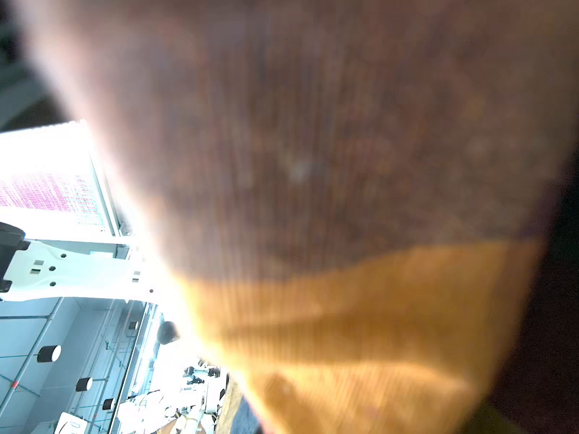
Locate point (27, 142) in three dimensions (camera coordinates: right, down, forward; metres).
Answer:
(-0.568, -0.153, 0.579)

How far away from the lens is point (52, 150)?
0.597m

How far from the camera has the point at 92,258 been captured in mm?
373

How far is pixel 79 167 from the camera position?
2.079 feet

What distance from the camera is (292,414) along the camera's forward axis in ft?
0.203

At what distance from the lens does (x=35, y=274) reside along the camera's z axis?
0.328m

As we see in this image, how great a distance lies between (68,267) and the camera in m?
0.350

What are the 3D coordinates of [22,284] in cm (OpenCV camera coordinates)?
(-31.8, 7.6, 32.0)

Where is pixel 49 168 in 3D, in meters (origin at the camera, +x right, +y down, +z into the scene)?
(-0.566, -0.109, 0.626)

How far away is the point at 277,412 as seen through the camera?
0.212ft

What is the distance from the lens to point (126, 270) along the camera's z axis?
0.386 metres

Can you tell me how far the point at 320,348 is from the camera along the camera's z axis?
2.37 inches
